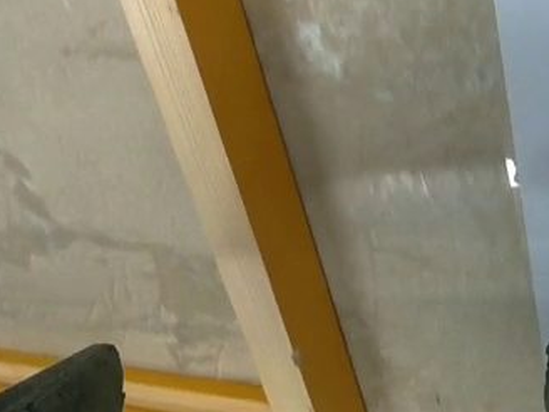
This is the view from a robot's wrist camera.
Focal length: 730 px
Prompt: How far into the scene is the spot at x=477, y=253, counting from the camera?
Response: I'd estimate 153 mm.

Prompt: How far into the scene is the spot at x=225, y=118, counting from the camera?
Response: I'd estimate 155 mm.

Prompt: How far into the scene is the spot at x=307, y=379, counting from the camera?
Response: I'd estimate 176 mm.

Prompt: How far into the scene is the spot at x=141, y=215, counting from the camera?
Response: I'd estimate 210 mm.

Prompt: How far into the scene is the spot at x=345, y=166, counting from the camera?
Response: I'd estimate 163 mm.

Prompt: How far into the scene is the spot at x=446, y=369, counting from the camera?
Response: I'd estimate 174 mm.

